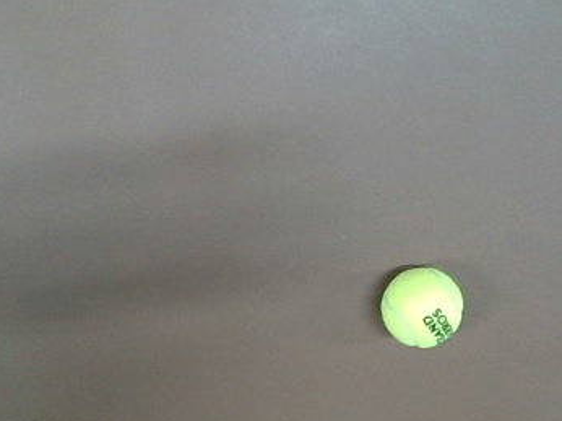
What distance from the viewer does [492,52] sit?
0.517 m

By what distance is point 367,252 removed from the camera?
55.8cm

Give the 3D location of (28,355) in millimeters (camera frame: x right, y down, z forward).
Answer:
(-236, 136, 580)

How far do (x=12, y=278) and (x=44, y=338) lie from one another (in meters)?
0.064

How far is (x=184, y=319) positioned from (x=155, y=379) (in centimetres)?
6.9

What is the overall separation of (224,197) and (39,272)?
181 millimetres

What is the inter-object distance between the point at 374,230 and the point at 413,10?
18.3 centimetres

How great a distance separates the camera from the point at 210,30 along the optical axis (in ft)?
1.685

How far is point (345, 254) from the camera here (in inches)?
21.97

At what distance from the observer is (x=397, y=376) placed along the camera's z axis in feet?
1.924

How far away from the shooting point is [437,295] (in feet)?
1.686

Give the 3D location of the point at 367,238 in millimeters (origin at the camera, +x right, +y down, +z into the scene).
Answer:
(77, 25, 554)

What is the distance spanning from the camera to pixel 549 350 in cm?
58.0

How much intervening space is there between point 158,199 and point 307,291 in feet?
0.511

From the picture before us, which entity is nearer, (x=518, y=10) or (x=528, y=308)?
(x=518, y=10)

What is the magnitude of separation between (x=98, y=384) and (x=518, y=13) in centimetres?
49.2

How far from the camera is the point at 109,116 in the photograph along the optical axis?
530 mm

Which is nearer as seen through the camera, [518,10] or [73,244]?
[518,10]

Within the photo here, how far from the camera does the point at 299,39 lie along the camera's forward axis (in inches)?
20.28

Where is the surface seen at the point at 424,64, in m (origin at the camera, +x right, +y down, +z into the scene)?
(0.117, -0.119, 0.519)

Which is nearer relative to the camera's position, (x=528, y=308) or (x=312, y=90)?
(x=312, y=90)
